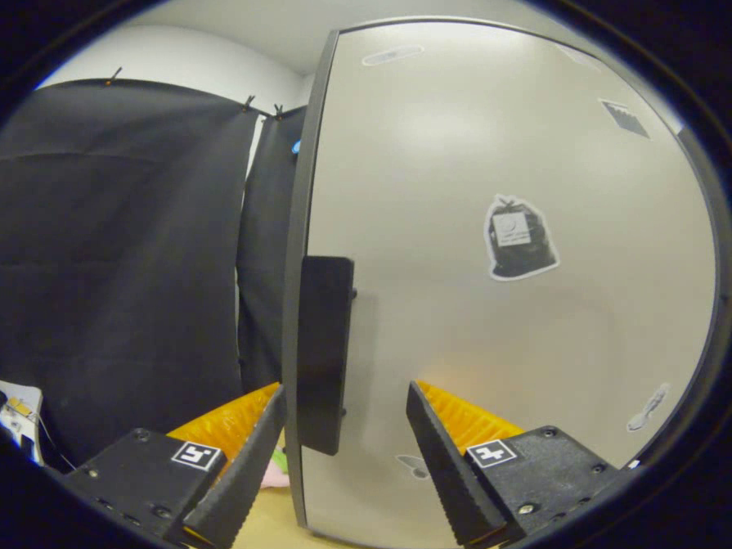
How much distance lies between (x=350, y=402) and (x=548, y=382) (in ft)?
0.440

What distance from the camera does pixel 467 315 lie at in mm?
141

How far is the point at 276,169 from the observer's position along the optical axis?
2.887ft

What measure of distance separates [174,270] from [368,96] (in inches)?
28.11

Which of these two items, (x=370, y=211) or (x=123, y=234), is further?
(x=123, y=234)

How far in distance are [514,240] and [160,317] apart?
786 mm

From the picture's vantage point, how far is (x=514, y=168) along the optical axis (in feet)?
0.427

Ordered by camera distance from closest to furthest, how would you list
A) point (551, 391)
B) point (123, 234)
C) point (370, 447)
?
point (551, 391) < point (370, 447) < point (123, 234)

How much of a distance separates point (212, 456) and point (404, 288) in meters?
0.138

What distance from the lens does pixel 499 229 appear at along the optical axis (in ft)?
0.443

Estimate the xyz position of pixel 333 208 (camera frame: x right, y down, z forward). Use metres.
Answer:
(-0.022, -0.053, 0.181)

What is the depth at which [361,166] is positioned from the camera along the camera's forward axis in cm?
17.4

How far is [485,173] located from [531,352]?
0.121m

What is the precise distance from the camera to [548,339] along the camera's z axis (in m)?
0.119

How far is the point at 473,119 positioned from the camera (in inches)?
5.52

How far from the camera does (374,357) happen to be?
162mm

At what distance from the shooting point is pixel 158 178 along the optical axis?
56.2 cm

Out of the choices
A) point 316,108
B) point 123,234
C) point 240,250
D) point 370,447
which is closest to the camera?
point 370,447

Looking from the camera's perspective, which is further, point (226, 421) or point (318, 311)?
point (318, 311)

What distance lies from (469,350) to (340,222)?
125 millimetres

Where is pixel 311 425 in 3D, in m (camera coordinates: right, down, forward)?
(-0.033, 0.111, 0.142)

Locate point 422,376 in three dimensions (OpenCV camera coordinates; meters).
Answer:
(0.036, 0.070, 0.148)

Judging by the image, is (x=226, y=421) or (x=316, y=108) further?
(x=316, y=108)
